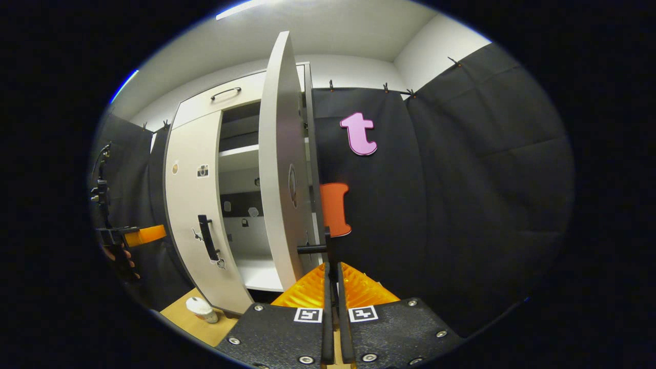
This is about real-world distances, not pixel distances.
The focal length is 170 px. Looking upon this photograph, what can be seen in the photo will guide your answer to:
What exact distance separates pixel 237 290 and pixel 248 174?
50.6 cm

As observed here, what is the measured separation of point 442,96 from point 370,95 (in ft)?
1.513

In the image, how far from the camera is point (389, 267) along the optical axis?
2.629 feet

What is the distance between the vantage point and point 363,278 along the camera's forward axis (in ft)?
0.343

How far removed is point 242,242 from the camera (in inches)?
24.93

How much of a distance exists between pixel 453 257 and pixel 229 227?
3.625ft

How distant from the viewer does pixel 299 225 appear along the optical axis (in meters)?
0.192

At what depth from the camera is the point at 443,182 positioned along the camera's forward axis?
2.314 feet

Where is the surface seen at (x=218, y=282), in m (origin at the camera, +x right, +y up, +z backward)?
(-0.346, -0.331, -0.341)

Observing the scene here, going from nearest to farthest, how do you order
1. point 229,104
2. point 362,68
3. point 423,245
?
point 229,104, point 423,245, point 362,68

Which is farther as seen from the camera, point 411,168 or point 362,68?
point 362,68

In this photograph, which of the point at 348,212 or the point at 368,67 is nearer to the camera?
the point at 348,212

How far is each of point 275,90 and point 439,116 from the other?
3.076 feet

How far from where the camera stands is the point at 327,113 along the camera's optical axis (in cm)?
86.4

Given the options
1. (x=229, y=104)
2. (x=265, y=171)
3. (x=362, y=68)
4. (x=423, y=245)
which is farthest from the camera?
(x=362, y=68)

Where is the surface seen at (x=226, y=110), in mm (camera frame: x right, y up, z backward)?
(-305, 261, -364)

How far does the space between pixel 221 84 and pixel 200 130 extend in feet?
0.728

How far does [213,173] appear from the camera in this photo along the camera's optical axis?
32.6 cm

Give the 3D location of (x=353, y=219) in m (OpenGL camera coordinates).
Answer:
(0.129, -0.184, -0.832)

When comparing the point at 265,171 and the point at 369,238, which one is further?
the point at 369,238

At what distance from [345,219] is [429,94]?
100.5 cm

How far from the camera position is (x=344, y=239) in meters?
0.823

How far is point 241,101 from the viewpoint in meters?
0.358
